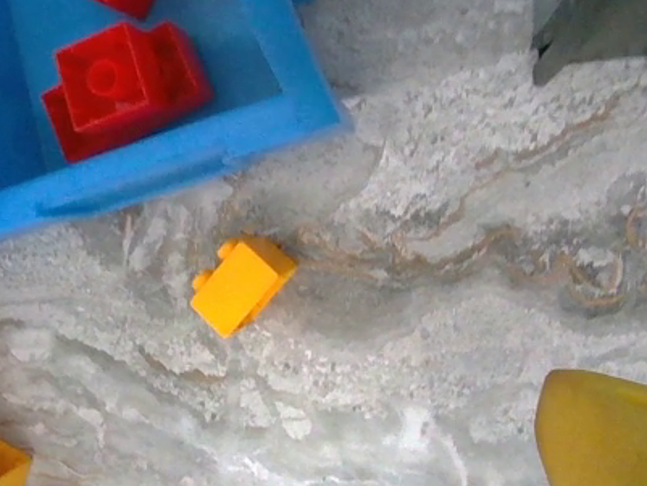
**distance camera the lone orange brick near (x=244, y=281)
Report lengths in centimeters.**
~23 cm

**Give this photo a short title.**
Toy bricks and a blue tray

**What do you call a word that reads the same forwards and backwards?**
A palindrome

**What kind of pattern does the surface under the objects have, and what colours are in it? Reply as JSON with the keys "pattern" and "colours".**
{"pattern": "marbled, with wavy veins", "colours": ["grey", "white", "brown"]}

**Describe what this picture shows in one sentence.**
A yellow-orange toy brick lies on a grey stone-look surface near a blue tray holding red bricks, with parts of other objects at the edges.

